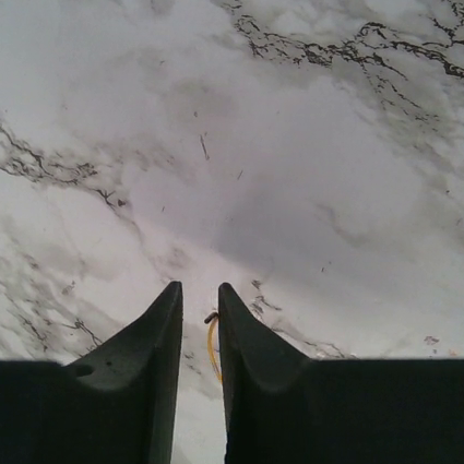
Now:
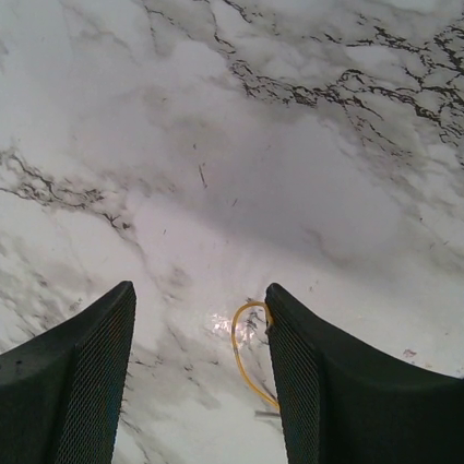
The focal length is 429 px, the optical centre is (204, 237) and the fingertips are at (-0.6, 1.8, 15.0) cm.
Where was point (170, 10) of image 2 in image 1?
out of view
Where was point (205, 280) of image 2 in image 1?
[206, 261]
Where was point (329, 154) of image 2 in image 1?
[344, 120]
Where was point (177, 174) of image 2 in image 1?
[176, 145]
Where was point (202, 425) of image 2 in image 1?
[205, 416]
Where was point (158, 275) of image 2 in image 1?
[157, 256]
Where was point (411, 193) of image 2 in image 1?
[436, 163]
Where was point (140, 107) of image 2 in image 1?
[135, 71]
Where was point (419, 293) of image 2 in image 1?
[444, 274]
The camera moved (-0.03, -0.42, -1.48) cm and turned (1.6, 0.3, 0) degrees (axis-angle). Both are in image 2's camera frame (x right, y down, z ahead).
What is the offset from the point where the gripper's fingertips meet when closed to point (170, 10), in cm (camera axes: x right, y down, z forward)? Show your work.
In image 1: out of view, so can't triangulate
Depth ≈ 16.6 cm
Right of the camera = (x - centre x) × depth / focal length = (170 - 204) × 16.6 / 429 = -1.3 cm
Down from the camera = (y - centre y) × depth / focal length = (10 - 237) × 16.6 / 429 = -8.8 cm
From the fingertips = (right, down, depth) - fingertips = (-1.3, -8.8, 16.6) - (-0.6, 1.8, 15.0) = (-0.7, -10.6, 1.6) cm
Between the fingers? no
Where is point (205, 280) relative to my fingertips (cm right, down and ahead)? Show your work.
In image 1: (206, 261)
Lens distortion: small
Corrected for the turn = (206, 261) rotated by (-1.6, -0.3, 0) degrees = (204, 273)
Parallax in y = 273 - 280 = -7 px, too small to triangulate
Depth ≈ 18.4 cm
Right of the camera = (x - centre x) × depth / focal length = (205 - 204) × 18.4 / 429 = 0.0 cm
Down from the camera = (y - centre y) × depth / focal length = (280 - 237) × 18.4 / 429 = 1.8 cm
From the fingertips = (right, down, depth) - fingertips = (0.0, 1.8, 18.4) - (-0.6, 1.8, 15.0) = (0.6, 0.0, 3.4) cm
Between the fingers? no
